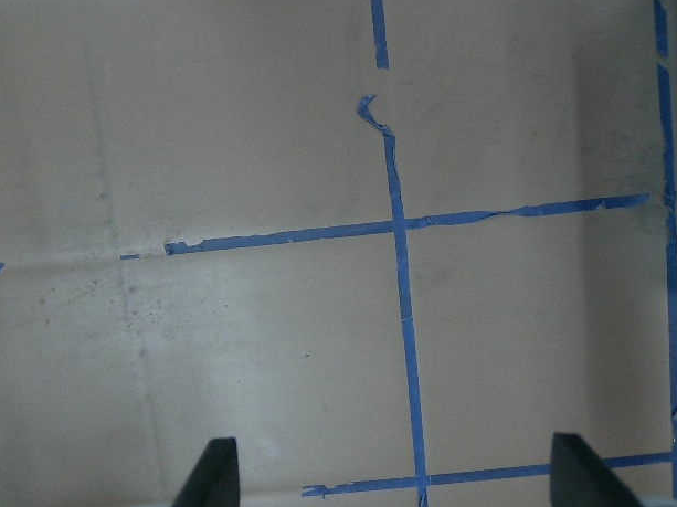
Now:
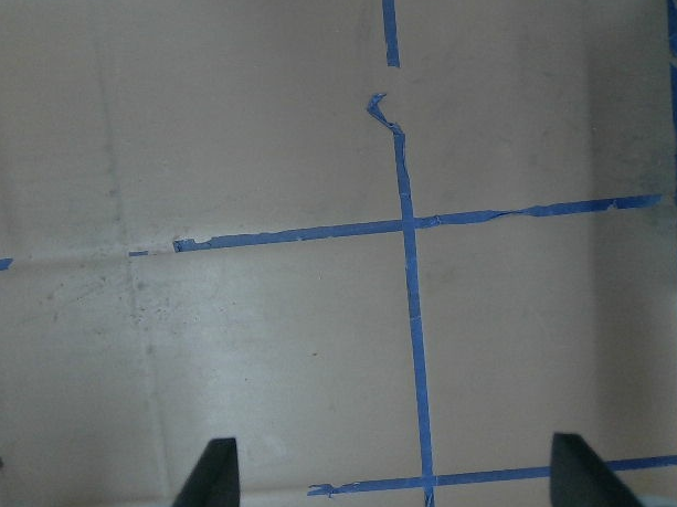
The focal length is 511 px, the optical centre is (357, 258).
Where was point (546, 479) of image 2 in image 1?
[541, 479]
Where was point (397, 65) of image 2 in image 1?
[386, 67]
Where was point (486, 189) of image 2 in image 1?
[476, 190]
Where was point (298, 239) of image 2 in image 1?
[290, 241]
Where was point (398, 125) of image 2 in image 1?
[387, 126]
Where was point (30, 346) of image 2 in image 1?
[22, 350]
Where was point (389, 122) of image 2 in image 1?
[379, 123]
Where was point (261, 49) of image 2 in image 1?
[250, 51]
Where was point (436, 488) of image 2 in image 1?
[430, 488]
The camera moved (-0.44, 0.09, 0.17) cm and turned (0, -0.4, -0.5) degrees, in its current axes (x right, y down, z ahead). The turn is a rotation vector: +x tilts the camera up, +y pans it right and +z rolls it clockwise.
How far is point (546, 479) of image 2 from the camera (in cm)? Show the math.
Match in image 1: (541, 479)
Lens distortion: small
With the camera's turn undone = (541, 479) rotated by (0, 0.4, 0.5) degrees = (543, 481)
Shift in x = 543 - 546 = -3 px, too small to triangulate
Estimated depth: about 47.8 cm
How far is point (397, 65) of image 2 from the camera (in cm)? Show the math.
Match in image 1: (386, 67)
Lens distortion: small
With the camera's turn undone = (386, 67) rotated by (0, 0.4, 0.5) degrees = (391, 67)
Shift in x = 391 - 397 = -6 px, too small to triangulate
Estimated depth: about 43.7 cm
